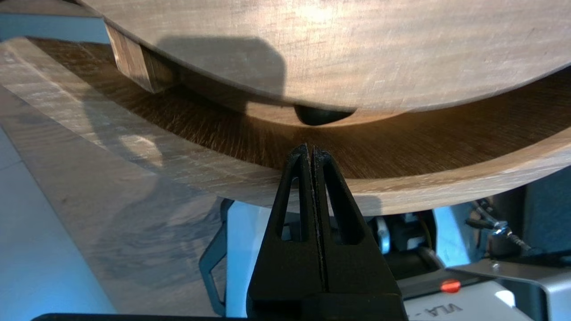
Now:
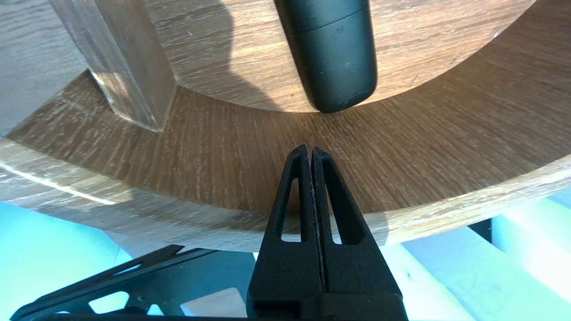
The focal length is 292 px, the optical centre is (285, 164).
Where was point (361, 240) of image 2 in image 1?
on the gripper
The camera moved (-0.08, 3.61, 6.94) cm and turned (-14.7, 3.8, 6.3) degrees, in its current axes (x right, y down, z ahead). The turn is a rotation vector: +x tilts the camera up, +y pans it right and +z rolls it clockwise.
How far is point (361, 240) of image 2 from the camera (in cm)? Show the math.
In image 1: it moves with the camera, so can't triangulate
Estimated depth ≈ 8.4 cm
